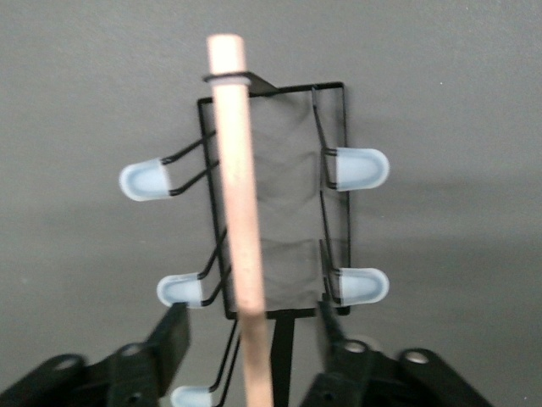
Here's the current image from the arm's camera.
Between the handle at x=240, y=212 and the surface at x=121, y=248, what's the distance, in centimeters? Digits only. 26.8
Please tell me the depth of the surface at x=382, y=55 as seen from the camera. Give it in centimeters. Digits only. 28.1
Which one is more distant from the lens: the surface at x=354, y=266 or the handle at x=240, y=212? surface at x=354, y=266
Could you estimate how far the surface at x=204, y=208 is from the camera, in centimeters? Digits only. 33.3
The surface at x=121, y=248 is further than the surface at x=292, y=97 by how much, in centimeters? Digits only. 5.5
What is the distance between the camera and the holder at x=332, y=229, in centimeters? Digits only. 32.7
Is the surface at x=78, y=395 nearer than 5 centimetres to the camera or not? no
